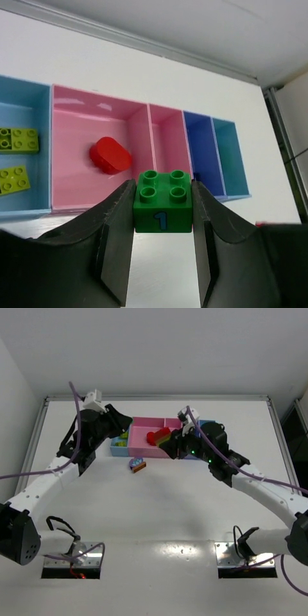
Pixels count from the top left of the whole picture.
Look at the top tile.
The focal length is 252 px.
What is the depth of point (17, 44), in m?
0.39
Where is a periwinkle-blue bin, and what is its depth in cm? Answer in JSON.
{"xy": [199, 141], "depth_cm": 52.8}
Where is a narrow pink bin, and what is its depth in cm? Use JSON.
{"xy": [169, 138], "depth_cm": 48.8}
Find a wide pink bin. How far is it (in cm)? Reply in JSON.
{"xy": [76, 122], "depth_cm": 40.7}
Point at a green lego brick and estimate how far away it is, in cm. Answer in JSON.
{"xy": [163, 206], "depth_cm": 12.8}
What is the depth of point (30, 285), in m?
0.04
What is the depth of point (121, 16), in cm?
53.6
